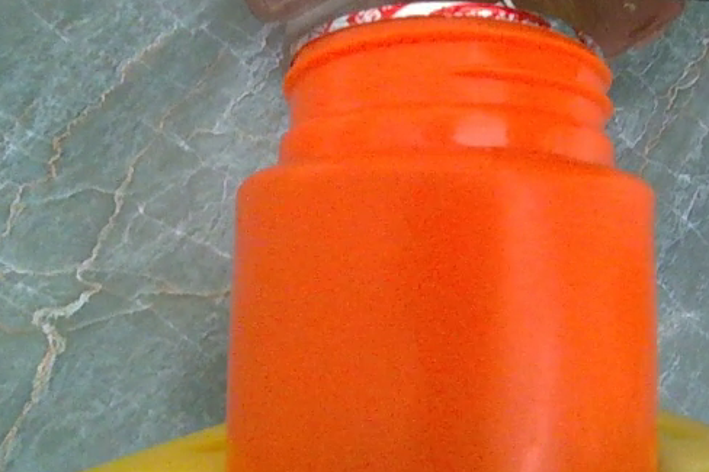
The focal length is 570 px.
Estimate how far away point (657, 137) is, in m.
0.151
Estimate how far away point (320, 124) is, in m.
0.063
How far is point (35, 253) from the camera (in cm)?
11.7
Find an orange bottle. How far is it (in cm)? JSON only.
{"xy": [442, 375], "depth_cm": 5.4}
